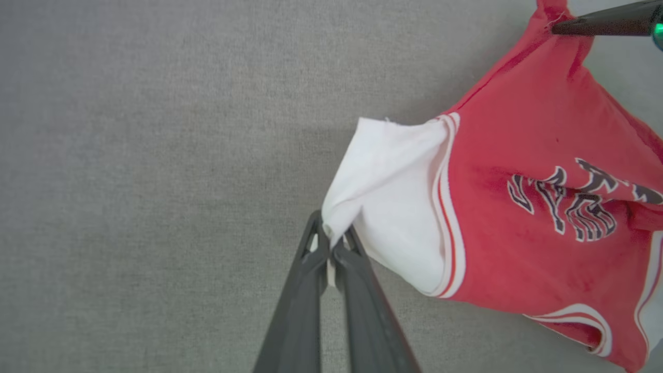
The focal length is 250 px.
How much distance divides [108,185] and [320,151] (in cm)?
13.8

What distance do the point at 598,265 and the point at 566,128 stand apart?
0.413ft

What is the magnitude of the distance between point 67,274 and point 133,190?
0.059 m

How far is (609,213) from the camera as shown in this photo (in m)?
0.221

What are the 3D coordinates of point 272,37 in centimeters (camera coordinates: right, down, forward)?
(-4.7, -11.3, 20.6)

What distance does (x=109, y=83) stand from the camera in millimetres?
171

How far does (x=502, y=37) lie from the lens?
25.7 cm

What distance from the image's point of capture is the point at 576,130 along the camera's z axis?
0.240 m

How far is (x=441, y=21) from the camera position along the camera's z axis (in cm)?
24.6

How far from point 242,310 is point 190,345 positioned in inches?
1.41

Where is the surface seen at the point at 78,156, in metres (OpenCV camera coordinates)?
(-0.160, -0.013, 0.156)

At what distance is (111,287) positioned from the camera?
0.478ft

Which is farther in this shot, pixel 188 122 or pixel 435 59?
pixel 435 59

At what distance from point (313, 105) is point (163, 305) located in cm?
16.7

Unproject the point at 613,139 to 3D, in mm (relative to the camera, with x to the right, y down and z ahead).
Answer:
(290, -39, 248)

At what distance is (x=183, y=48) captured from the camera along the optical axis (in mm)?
189

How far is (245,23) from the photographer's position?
20.5cm

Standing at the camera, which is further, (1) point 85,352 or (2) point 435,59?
(2) point 435,59

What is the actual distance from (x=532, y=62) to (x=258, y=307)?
0.308m

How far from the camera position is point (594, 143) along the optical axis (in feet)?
0.791
